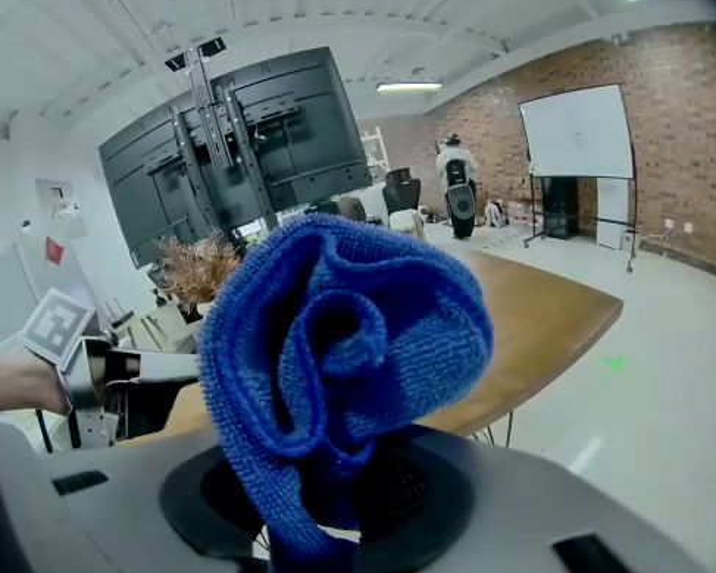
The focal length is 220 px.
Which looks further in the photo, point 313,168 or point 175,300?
point 313,168

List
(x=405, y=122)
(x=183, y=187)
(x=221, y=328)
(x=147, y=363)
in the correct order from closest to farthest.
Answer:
(x=221, y=328) < (x=147, y=363) < (x=183, y=187) < (x=405, y=122)

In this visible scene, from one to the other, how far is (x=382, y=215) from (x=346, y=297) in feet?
9.008

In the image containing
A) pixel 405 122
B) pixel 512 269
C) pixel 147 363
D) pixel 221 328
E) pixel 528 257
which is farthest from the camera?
pixel 405 122

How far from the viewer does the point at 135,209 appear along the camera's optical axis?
0.713 meters

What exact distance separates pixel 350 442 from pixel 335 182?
3.079ft

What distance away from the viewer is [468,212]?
2969 mm

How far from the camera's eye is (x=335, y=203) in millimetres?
2265

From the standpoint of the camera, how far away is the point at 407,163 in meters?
3.935

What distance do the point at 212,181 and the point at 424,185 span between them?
13.471 feet

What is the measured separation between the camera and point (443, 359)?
6.4 centimetres

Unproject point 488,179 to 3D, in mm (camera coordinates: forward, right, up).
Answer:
(3406, 2225, 1798)

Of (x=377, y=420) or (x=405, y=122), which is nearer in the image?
(x=377, y=420)

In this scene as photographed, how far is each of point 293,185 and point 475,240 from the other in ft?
9.666

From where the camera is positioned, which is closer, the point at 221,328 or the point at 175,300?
the point at 221,328

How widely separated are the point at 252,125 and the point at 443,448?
0.980 m

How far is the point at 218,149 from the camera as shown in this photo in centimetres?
67.0

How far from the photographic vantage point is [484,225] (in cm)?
362.0

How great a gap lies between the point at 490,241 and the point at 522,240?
1.415 ft

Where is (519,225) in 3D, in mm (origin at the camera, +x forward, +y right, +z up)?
(3029, 2448, 939)

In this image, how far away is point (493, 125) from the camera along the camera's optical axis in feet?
9.655

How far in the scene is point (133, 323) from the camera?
4.454ft

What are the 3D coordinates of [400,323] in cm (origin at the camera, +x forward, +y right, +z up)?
(7.1, 1.4, -1.2)
